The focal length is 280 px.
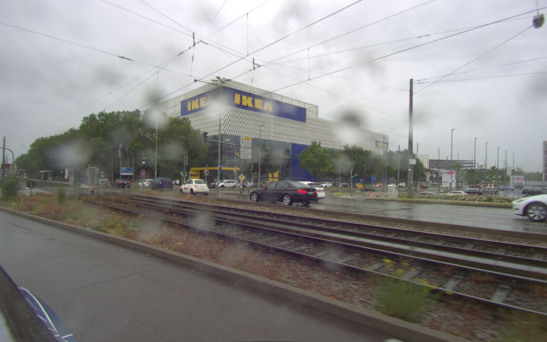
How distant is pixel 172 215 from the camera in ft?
43.9

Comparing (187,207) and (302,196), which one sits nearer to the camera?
(302,196)

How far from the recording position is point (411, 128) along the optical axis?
28.7 m

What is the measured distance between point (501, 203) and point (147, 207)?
27221mm

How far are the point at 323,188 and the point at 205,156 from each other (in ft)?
190

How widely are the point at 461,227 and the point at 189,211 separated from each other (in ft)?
39.5

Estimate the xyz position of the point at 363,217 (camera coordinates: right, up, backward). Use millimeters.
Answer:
(3818, -1851, -11464)

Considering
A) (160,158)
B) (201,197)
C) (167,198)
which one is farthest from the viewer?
(160,158)

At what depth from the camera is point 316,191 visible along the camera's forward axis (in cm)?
1557

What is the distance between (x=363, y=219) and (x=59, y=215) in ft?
40.4

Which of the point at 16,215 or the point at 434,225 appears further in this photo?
the point at 16,215

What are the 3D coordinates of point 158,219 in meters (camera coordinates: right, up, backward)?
(-4.87, -2.13, -12.52)

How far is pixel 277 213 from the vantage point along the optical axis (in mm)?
14130

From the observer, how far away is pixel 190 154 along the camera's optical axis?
71832 mm

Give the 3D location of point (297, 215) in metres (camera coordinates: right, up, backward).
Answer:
(1.33, -2.05, -13.28)

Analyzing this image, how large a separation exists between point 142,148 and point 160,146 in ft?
24.7

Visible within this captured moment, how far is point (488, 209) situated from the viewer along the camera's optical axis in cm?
2037

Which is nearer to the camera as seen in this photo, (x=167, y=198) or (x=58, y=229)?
(x=58, y=229)

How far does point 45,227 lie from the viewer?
866 centimetres

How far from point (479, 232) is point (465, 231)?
34 centimetres

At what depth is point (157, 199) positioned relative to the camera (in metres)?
24.0

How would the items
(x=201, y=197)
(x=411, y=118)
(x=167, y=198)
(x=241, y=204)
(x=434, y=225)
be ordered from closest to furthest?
(x=434, y=225), (x=241, y=204), (x=201, y=197), (x=167, y=198), (x=411, y=118)

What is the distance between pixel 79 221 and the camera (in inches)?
386
